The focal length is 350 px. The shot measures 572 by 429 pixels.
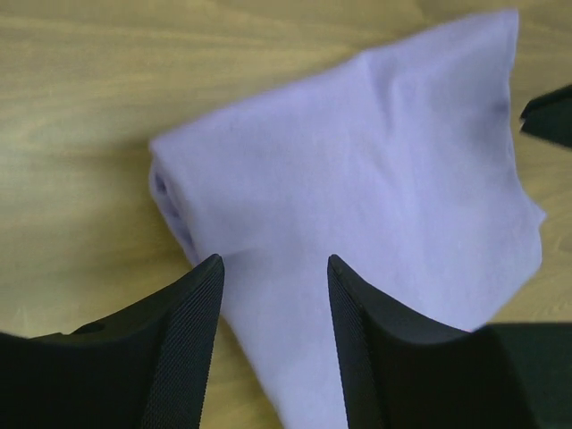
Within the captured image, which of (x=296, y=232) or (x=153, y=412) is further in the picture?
(x=296, y=232)

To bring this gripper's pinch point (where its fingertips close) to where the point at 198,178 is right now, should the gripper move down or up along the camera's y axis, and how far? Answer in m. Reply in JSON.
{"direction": "up", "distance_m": 0.039}

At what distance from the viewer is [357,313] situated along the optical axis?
0.283 feet

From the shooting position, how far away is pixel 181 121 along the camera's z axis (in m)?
0.186

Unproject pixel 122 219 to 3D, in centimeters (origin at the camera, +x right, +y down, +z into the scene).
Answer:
(-8.6, 0.0, 18.1)

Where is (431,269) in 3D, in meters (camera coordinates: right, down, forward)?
(0.106, 0.038, 0.259)

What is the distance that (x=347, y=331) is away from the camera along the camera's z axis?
3.87 inches

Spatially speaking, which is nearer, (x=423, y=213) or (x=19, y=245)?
(x=19, y=245)

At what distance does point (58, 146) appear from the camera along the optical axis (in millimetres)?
164

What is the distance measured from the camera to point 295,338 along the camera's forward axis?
215mm

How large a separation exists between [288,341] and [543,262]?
0.928ft

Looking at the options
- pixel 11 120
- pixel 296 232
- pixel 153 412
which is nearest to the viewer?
pixel 153 412

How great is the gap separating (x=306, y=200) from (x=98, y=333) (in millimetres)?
151

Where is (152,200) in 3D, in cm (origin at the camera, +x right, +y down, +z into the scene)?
(-7.2, -1.0, 18.5)

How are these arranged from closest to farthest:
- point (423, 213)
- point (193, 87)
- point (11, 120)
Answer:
point (11, 120) < point (193, 87) < point (423, 213)

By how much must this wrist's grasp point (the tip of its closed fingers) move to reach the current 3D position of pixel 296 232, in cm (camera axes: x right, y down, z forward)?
(1.1, -1.0, 5.8)

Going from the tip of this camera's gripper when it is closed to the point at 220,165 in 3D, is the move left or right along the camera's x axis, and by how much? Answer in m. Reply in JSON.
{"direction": "left", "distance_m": 0.029}

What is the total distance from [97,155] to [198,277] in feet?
0.328

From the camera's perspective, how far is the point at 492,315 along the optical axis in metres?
0.293

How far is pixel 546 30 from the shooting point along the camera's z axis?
29.4 cm

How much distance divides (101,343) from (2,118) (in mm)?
153

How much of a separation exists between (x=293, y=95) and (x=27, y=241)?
15.4 centimetres

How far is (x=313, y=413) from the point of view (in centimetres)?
22.6

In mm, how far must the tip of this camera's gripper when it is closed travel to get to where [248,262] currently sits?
52

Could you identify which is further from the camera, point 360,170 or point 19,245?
point 360,170

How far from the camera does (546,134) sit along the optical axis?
18.1 centimetres
